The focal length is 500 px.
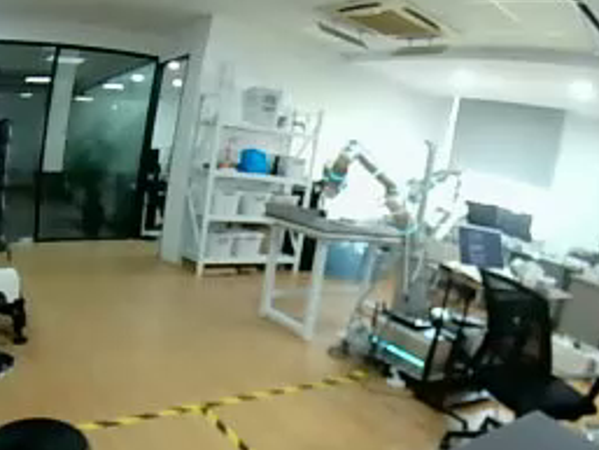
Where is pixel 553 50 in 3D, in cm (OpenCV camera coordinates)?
(188.4, -144.8, 328.7)

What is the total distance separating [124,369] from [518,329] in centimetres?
190.5

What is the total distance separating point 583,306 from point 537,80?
6.637 feet

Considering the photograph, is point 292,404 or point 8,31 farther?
point 8,31

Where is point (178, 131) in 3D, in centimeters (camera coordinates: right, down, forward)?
(-116.6, -94.7, 470.6)

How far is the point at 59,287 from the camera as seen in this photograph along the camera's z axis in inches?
138.84

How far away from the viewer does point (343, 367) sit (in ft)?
9.309

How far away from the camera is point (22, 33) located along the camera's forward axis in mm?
4388

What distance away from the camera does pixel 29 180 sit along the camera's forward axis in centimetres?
475.7

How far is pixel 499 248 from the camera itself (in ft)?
8.043

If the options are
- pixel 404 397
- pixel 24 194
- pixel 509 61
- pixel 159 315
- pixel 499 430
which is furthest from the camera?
pixel 24 194

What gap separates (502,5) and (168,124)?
3793 millimetres

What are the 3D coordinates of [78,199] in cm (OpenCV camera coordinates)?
(-243.3, -38.2, 512.4)

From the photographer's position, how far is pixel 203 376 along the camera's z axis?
2438mm

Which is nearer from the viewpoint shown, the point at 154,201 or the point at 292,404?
the point at 292,404

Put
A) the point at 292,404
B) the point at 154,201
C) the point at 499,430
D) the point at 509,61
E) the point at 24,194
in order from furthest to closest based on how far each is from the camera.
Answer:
the point at 154,201 → the point at 24,194 → the point at 509,61 → the point at 292,404 → the point at 499,430

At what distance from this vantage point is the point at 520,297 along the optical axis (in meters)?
1.807

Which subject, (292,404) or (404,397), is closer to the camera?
(292,404)

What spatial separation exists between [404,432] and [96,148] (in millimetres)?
4487

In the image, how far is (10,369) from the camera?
213.7cm

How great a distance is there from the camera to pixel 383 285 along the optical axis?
473.8 cm

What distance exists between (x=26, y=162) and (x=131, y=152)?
1.212 m

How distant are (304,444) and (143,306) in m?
1.868
